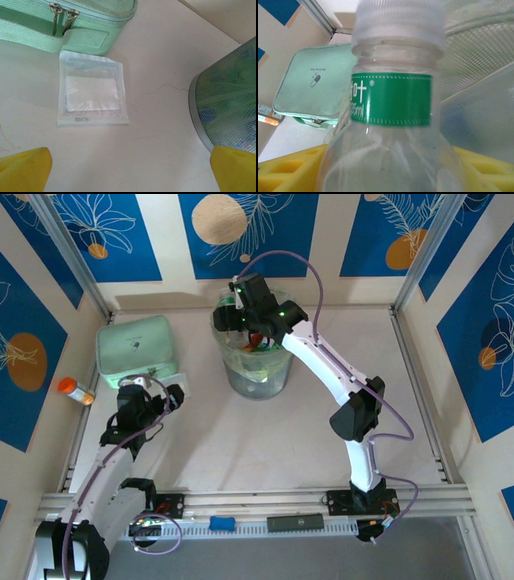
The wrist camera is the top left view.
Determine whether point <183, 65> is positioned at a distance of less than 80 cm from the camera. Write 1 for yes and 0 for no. 1
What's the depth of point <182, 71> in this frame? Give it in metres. Roughly 0.341 m
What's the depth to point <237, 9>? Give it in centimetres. Roughly 48.2 cm
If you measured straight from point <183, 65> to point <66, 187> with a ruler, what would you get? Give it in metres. Roughly 0.311 m
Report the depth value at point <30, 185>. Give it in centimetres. Roughly 7.7 cm
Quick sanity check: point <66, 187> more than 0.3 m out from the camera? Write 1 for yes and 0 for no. 0
